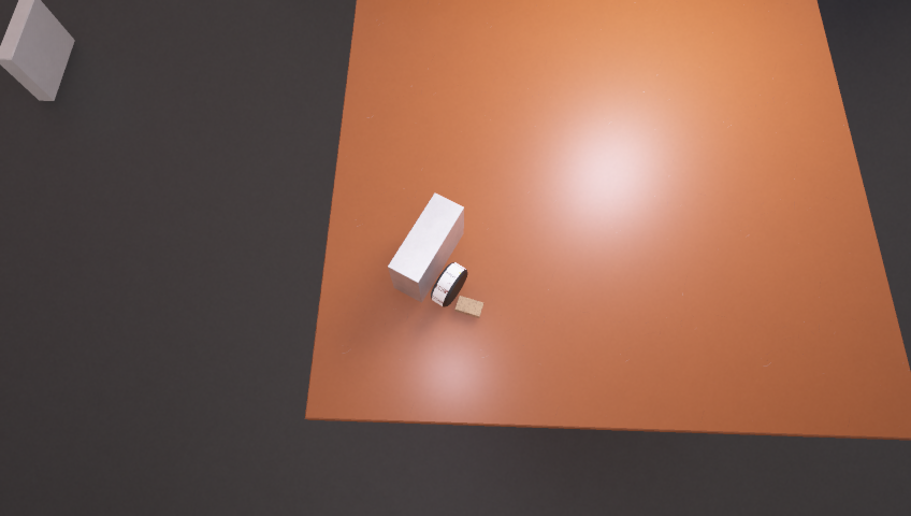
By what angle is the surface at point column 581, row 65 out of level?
0 deg
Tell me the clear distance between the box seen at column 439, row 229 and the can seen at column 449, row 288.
16 mm
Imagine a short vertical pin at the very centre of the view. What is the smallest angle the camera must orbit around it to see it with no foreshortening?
69 deg
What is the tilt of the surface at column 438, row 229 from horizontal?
0 deg
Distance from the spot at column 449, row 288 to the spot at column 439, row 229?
111 mm
